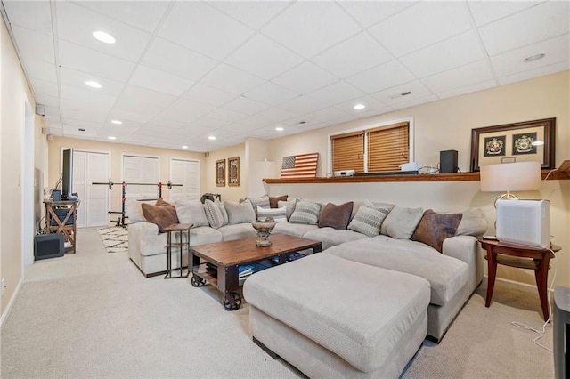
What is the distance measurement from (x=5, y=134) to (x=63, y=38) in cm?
98

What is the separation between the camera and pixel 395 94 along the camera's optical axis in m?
3.47

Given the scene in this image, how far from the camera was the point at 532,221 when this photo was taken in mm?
2303

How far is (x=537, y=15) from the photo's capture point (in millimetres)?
1892

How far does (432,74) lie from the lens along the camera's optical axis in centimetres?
286

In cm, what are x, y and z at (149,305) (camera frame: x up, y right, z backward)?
(-110, -128, -238)

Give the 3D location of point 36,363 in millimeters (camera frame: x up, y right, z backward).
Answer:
(-1096, -1567, -1592)

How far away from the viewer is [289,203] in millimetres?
4973

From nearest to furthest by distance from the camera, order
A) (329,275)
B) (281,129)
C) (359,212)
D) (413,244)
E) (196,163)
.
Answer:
(329,275)
(413,244)
(359,212)
(281,129)
(196,163)

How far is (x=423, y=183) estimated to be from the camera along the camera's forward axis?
3770mm

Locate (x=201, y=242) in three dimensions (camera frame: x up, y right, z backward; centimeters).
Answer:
(-74, -116, -353)

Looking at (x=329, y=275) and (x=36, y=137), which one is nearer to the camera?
(x=329, y=275)

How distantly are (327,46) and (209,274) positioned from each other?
8.24ft

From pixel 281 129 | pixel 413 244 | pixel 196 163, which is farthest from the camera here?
pixel 196 163

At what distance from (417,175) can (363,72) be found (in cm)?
176

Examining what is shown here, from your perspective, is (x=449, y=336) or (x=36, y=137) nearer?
(x=449, y=336)

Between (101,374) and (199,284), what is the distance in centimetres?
137

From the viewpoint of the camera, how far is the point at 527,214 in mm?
2328

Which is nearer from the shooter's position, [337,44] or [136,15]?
[136,15]

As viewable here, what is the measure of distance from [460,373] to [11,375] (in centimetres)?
269

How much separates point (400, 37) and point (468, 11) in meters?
0.48

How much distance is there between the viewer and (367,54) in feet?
8.05

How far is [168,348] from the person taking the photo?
1.76 m
